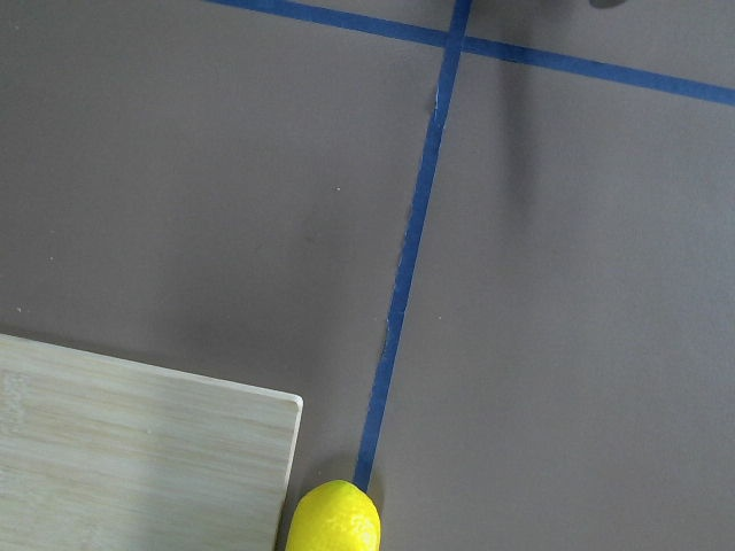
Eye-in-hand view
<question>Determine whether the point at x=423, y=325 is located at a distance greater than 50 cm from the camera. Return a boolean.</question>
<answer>False</answer>
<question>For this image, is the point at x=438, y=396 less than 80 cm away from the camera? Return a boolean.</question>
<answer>True</answer>
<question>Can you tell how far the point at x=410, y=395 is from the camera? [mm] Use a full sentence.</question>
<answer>The distance from the camera to the point at x=410, y=395 is 332 mm.</answer>
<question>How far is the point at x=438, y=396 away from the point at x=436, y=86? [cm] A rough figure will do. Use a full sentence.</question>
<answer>A string stretched from the point at x=438, y=396 to the point at x=436, y=86 would measure 20 cm.</answer>
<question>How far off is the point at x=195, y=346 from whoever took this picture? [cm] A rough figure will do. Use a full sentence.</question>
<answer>The point at x=195, y=346 sits 33 cm from the camera.</answer>
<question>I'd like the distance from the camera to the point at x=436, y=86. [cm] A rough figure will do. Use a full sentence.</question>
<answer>The range from the camera to the point at x=436, y=86 is 33 cm.</answer>
